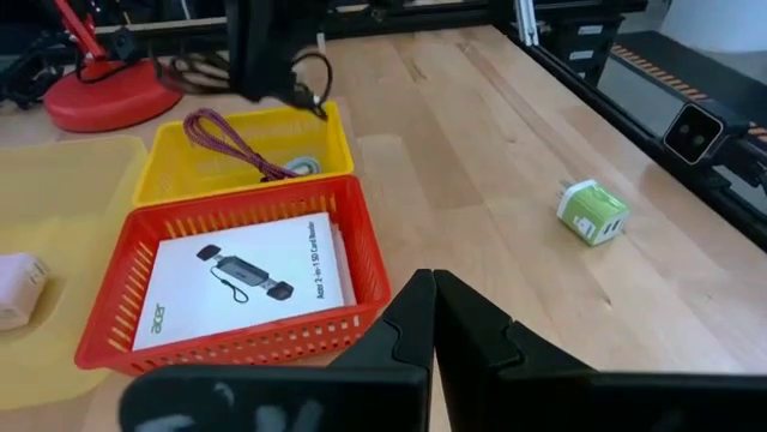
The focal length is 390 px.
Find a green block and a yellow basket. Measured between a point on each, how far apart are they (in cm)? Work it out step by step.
Green block: at (592, 211), depth ≈ 28.5 cm
Yellow basket: at (187, 173), depth ≈ 34.7 cm
Offset in the image plane ≈ 33.3 cm
Depth offset = 34.7 - 28.5 = 6.2 cm
Distance = √(offset in the image plane² + depth offset²) = √(33.3² + 6.2²) = 33.9 cm
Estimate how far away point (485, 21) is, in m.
0.674
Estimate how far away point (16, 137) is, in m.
0.433
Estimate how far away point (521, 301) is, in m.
0.260
